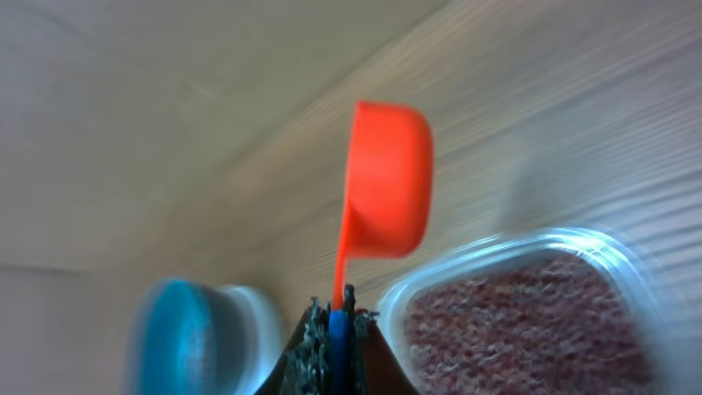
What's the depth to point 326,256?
39.3 cm
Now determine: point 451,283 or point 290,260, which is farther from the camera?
point 290,260
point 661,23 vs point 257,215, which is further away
point 257,215
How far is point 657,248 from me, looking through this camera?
22.1 cm
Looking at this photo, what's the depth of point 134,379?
41.5 cm
